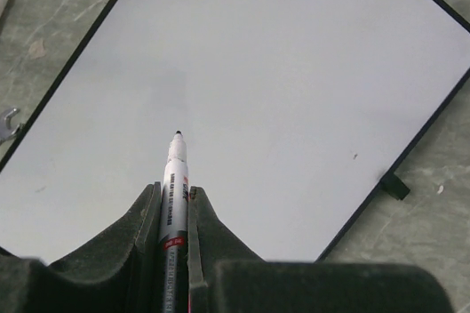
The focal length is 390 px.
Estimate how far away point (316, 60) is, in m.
0.344
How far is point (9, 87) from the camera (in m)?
0.627
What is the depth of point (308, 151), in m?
0.351
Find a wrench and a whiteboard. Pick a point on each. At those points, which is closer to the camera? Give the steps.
Wrench: pixel (4, 133), depth ≈ 60.4 cm
Whiteboard: pixel (274, 46), depth ≈ 34.1 cm
Compare the depths: 34.1 < 60.4
Answer: whiteboard
